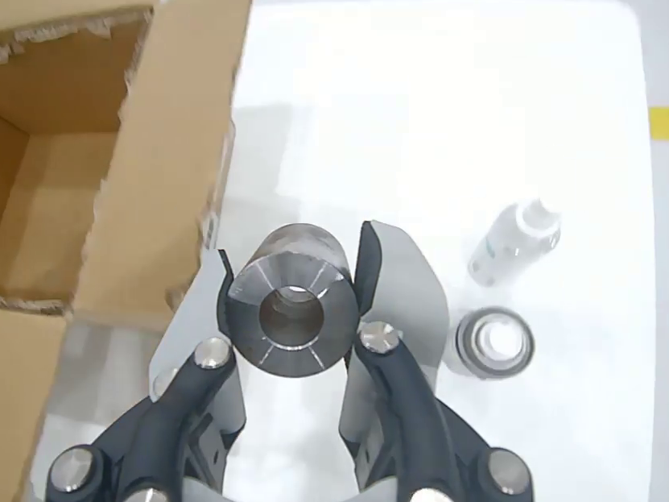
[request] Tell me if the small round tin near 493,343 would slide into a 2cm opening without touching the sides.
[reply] no
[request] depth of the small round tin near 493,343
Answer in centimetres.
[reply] 22.4cm
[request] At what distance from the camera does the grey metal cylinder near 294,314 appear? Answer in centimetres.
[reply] 10.4cm
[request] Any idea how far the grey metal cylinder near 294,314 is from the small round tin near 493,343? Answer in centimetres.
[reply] 16.8cm
